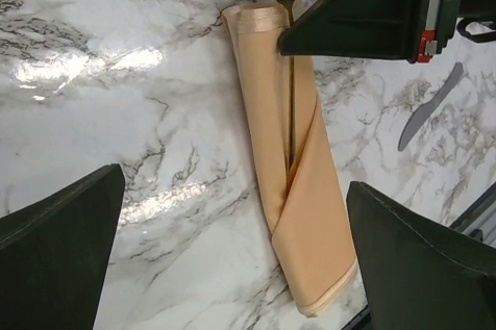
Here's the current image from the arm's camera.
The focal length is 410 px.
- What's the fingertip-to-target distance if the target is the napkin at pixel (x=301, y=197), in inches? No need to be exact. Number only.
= 7
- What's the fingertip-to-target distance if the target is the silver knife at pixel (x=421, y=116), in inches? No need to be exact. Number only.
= 17
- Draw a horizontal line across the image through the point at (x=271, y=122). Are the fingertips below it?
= yes
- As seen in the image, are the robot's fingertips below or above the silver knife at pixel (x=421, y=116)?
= below
